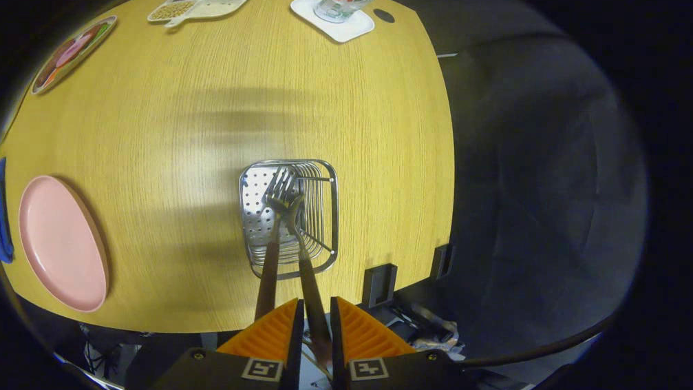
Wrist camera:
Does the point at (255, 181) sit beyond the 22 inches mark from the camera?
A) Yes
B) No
B
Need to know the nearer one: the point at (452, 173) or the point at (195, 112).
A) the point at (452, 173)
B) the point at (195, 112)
B
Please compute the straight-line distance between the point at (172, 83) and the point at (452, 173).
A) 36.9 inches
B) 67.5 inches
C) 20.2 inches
C
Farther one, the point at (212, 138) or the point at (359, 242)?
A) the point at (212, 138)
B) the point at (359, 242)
B
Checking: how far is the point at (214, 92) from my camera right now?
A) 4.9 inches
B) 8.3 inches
B
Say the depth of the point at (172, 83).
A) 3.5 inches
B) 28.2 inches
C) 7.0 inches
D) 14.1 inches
C
